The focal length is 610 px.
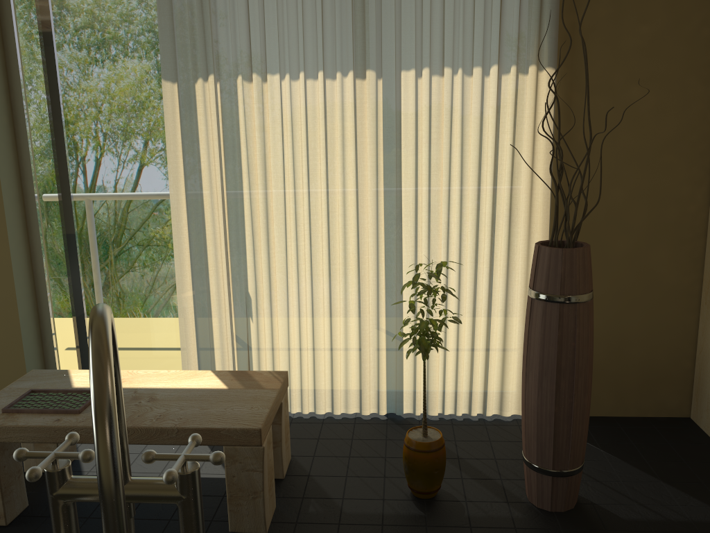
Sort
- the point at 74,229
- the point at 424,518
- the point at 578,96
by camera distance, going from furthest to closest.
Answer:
1. the point at 74,229
2. the point at 578,96
3. the point at 424,518

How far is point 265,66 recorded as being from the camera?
2.71m

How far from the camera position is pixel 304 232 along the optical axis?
285 cm

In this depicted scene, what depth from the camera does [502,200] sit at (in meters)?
2.75

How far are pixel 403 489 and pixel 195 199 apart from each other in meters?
1.57

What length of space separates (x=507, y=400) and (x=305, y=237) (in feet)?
4.06

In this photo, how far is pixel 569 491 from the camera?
7.29ft

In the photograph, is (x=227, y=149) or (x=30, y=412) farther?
(x=227, y=149)

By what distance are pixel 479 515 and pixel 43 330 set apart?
2413mm

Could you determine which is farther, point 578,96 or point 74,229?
point 74,229

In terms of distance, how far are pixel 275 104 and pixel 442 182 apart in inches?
32.5

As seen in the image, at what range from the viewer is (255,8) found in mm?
2678

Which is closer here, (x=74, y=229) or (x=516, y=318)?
(x=516, y=318)

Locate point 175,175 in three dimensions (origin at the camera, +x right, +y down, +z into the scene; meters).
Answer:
(-0.83, -0.38, 2.84)

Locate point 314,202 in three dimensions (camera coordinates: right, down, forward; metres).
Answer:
(-0.19, -0.25, 2.82)

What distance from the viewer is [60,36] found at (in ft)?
9.72

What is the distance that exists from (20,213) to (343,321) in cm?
173

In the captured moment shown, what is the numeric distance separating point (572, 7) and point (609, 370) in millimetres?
1654

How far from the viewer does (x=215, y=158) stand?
2.83 meters

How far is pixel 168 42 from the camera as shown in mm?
2728

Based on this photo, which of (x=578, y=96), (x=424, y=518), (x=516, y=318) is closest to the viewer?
(x=424, y=518)

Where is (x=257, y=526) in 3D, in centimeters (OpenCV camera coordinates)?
(-34, 94, 215)

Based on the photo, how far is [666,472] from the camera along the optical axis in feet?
8.13
